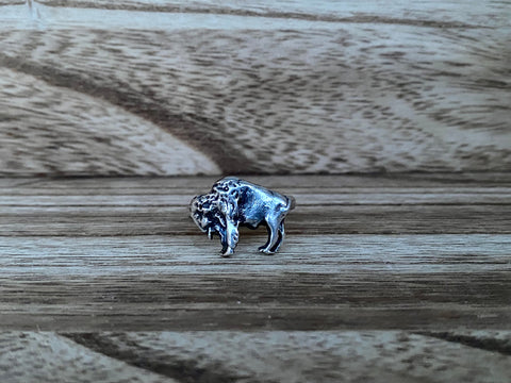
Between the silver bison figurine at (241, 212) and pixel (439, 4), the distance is 6 cm.
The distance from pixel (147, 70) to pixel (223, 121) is 2 cm.
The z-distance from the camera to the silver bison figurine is 13 cm.
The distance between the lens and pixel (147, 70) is 16 cm.
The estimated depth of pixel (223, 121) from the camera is 17 cm.
